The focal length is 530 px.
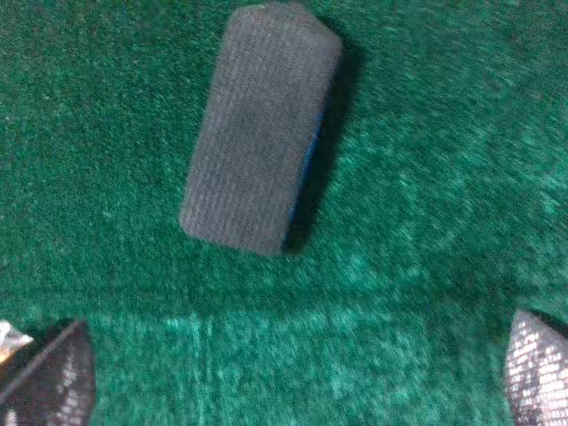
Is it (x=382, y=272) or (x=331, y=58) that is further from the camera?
(x=382, y=272)

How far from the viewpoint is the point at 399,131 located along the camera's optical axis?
0.279 meters

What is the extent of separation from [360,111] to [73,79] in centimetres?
15.6

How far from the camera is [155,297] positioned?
0.975ft

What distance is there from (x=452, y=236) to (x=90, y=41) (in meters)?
0.219

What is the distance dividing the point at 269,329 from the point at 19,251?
14.7 centimetres

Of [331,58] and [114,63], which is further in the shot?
[114,63]

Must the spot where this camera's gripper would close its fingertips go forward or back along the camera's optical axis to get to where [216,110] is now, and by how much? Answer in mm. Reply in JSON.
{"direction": "forward", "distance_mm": 138}

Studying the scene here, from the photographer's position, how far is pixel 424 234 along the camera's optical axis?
11.08 inches

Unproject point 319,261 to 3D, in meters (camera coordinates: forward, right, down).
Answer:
(0.288, 0.021, 0.024)

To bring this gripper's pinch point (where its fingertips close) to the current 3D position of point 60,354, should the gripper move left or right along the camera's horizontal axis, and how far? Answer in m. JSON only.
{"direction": "left", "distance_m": 0.045}

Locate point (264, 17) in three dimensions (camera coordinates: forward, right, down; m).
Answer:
(0.255, -0.008, -0.094)

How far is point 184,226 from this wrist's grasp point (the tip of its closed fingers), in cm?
15.9

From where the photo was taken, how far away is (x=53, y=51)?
29.3 cm

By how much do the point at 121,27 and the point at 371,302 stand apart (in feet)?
0.651

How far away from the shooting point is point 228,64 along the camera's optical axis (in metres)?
0.257

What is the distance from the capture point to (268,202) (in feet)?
0.854

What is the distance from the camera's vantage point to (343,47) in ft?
0.915

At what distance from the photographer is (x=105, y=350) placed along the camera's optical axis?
302 mm

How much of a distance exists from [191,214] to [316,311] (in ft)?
0.282

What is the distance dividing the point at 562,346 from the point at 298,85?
182mm

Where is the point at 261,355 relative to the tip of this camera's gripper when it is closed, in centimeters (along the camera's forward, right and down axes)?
(17.4, -1.6, 4.6)

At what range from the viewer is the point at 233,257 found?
0.292m

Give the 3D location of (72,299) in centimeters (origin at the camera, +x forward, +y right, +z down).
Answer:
(30.2, -11.7, 4.7)

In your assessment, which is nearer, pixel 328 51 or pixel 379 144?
pixel 328 51
